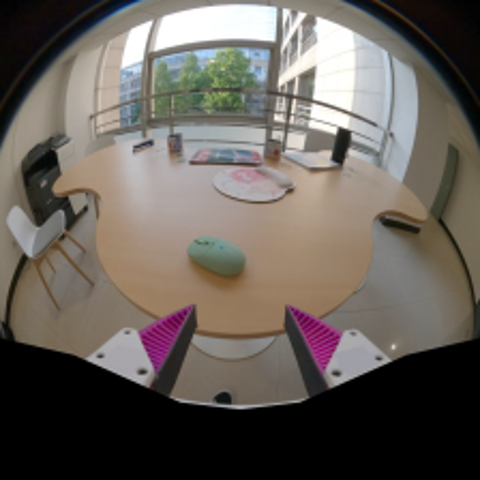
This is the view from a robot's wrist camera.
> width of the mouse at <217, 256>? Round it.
0.05 m.
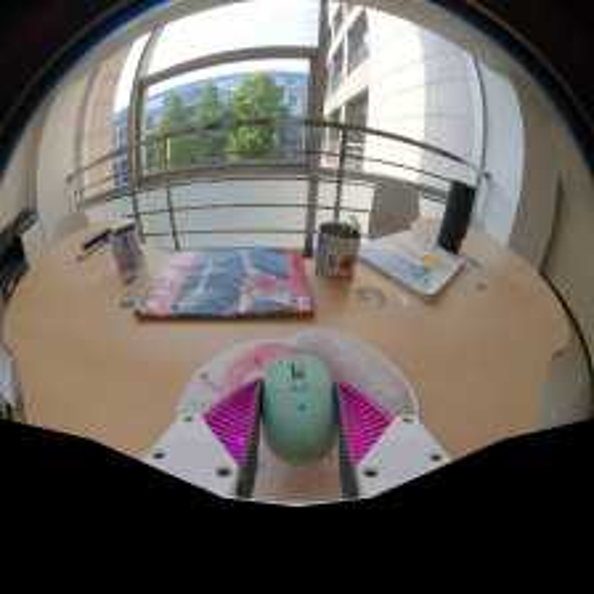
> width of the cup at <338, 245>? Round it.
0.06 m.
